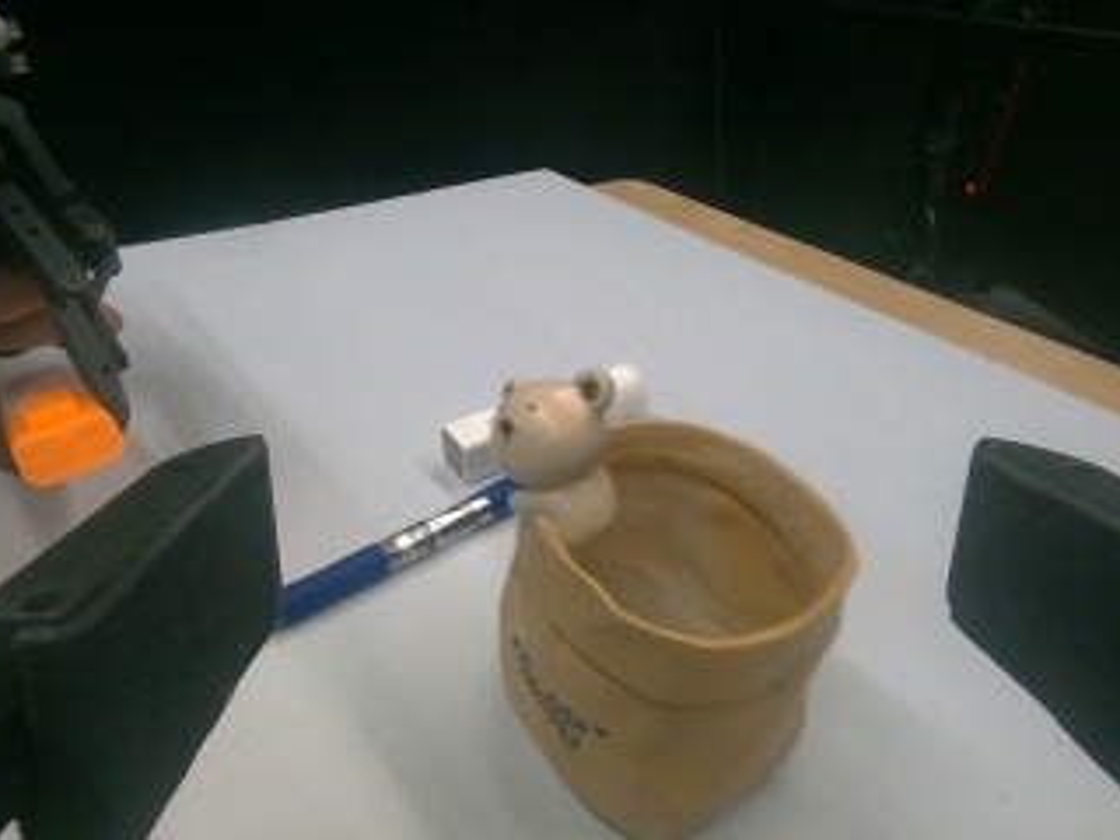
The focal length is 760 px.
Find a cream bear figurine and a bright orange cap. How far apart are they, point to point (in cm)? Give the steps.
Cream bear figurine: pixel (551, 411), depth: about 16.4 cm
Bright orange cap: pixel (61, 428), depth: about 21.4 cm
Gap in the image plane: about 13.7 cm
Depth gap = 21.4 - 16.4 = 5.0 cm
Distance = sqrt(gap in the image plane^2 + depth gap^2) = sqrt(13.7^2 + 5.0^2) = 14.6 cm
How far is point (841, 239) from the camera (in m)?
1.507
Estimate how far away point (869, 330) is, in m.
0.421
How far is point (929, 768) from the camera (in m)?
0.204
